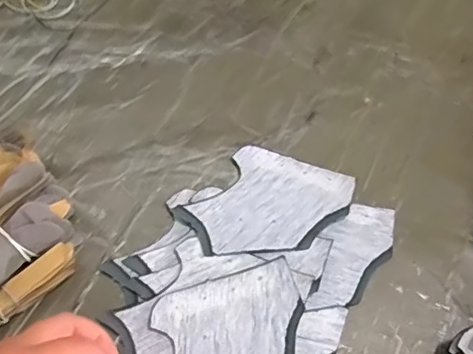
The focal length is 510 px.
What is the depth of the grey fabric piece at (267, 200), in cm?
41.9
